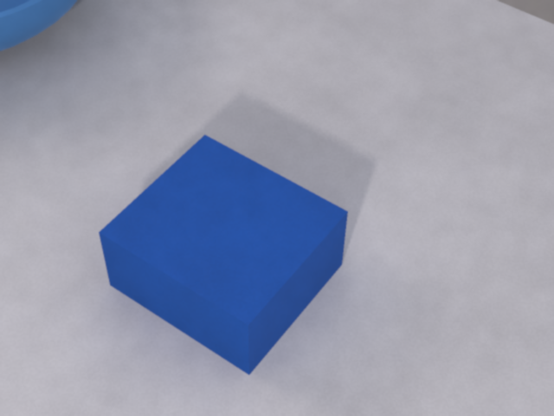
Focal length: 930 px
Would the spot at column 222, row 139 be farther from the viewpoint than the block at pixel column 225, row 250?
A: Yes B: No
A: Yes
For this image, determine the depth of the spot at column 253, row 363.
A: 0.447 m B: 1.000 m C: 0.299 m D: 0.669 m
C: 0.299 m
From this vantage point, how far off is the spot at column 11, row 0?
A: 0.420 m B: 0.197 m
A: 0.420 m
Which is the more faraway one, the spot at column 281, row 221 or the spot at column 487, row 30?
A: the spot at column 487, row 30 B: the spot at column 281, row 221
A: the spot at column 487, row 30
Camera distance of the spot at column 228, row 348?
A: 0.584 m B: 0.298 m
B: 0.298 m
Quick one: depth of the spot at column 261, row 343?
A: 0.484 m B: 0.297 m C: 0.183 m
B: 0.297 m
